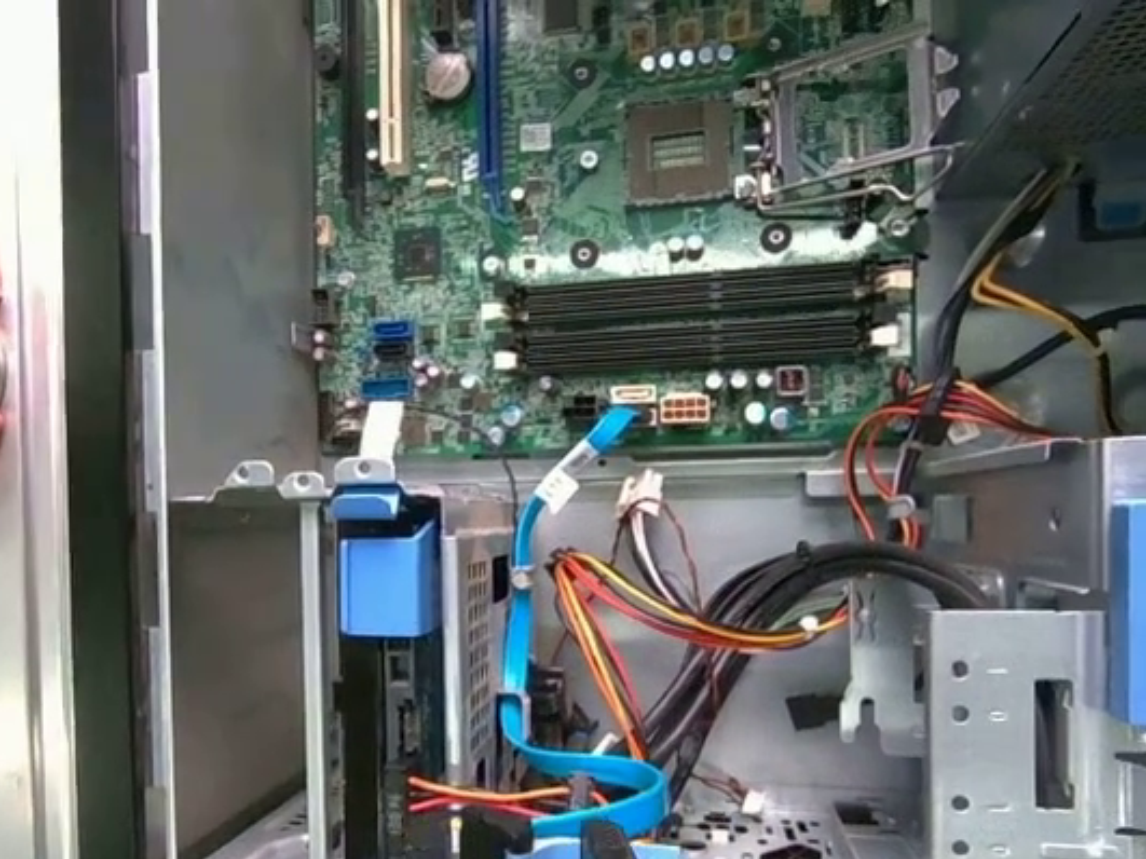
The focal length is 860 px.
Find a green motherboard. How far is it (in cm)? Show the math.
Location: (549, 249)
Opposite edges: (316, 227), (918, 227)
Span in the image = 918 - 316 = 602 px
Real span: about 24.9 cm
Distance from the camera = focal length * real span / span in the image = 860 * 24.9 / 602 = 35.6 cm
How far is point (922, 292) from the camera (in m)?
0.331
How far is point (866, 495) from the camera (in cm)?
33.0
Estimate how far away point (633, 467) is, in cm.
36.3
